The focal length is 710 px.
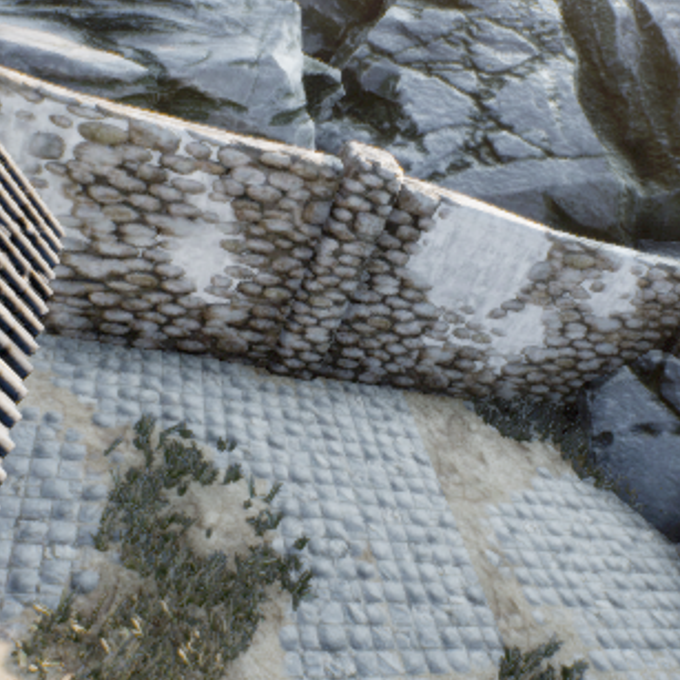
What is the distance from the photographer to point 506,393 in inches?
435

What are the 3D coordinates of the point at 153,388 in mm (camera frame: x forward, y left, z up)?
(8696, 2212, -549)

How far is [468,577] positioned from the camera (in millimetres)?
8084

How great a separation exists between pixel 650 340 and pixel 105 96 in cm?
911

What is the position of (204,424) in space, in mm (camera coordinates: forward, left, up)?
(8519, 1568, -952)

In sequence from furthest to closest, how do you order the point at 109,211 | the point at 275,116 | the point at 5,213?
the point at 275,116, the point at 109,211, the point at 5,213

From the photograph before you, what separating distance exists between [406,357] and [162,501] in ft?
14.0

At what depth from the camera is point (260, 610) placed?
22.2ft

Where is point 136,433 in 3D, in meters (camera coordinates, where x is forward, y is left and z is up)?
(7.97, 2.21, -0.98)

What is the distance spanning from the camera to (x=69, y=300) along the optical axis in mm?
8564

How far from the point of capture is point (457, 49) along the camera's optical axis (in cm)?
1381

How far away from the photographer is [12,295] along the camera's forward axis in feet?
13.3

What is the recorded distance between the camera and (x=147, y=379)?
8779 mm

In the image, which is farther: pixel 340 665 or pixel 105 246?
pixel 105 246

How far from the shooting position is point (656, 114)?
44.7 ft

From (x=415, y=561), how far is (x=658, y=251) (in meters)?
8.00

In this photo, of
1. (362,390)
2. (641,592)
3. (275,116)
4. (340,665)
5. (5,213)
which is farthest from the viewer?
(275,116)

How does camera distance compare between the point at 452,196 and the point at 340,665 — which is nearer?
the point at 340,665

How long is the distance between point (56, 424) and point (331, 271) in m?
3.55

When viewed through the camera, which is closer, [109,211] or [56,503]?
[56,503]

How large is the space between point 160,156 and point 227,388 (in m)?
3.04

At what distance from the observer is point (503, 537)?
28.9 feet

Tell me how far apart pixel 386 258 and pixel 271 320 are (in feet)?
5.61
